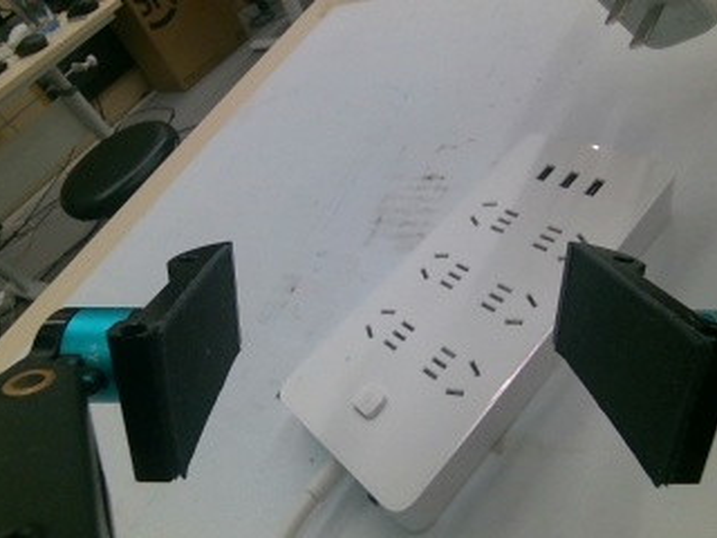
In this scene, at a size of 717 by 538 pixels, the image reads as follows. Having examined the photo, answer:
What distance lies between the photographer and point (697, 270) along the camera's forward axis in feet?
0.770

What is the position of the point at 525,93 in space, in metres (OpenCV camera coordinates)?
(0.127, -0.134, 0.370)

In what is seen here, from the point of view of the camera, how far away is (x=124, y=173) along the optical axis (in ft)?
3.492

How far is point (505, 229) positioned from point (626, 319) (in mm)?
171

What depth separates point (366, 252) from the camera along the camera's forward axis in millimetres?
318

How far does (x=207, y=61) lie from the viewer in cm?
257.8

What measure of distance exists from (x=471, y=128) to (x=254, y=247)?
0.184 metres

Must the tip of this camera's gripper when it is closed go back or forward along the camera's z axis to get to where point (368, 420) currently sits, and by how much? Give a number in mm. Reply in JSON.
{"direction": "forward", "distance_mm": 98}

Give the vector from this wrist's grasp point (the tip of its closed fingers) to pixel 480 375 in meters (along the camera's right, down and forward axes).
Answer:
(0.043, 0.043, 0.094)

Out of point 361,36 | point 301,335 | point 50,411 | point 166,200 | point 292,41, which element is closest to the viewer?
point 50,411

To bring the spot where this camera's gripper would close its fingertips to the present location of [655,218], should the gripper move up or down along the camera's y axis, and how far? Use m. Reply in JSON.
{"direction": "up", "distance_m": 0.027}

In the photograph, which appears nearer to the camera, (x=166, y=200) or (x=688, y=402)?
(x=688, y=402)

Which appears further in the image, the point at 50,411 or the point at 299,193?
the point at 299,193

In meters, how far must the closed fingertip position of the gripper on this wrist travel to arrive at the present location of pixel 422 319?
0.126

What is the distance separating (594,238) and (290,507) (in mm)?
192

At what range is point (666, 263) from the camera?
0.242m

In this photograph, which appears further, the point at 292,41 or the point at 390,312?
the point at 292,41

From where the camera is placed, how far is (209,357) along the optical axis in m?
0.091

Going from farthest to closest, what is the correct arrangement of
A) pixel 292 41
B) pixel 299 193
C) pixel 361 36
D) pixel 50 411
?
1. pixel 292 41
2. pixel 361 36
3. pixel 299 193
4. pixel 50 411

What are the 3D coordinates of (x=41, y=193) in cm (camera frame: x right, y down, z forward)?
(-147.8, -34.9, 223.8)

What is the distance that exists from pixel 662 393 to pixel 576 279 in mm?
35

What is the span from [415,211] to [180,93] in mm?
2573

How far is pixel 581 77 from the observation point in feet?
1.183

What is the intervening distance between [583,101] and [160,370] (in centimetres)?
35.3

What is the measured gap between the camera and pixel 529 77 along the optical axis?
382 mm

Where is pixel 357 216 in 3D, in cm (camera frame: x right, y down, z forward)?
(-0.1, -3.7, 34.4)

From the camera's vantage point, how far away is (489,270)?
0.239 meters
